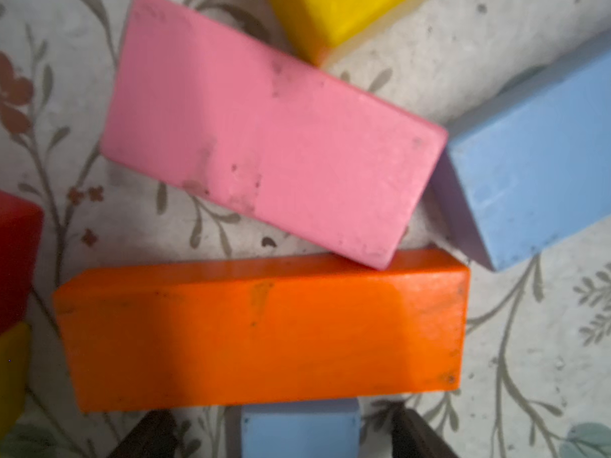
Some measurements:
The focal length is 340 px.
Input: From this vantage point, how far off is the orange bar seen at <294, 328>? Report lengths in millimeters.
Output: About 73 millimeters from the camera.
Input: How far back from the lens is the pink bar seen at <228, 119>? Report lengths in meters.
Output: Looks like 0.063 meters.
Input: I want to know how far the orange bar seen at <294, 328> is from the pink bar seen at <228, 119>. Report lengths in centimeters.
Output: The distance is about 4.3 centimeters.
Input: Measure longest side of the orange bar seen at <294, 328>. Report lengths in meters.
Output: Looks like 0.088 meters.
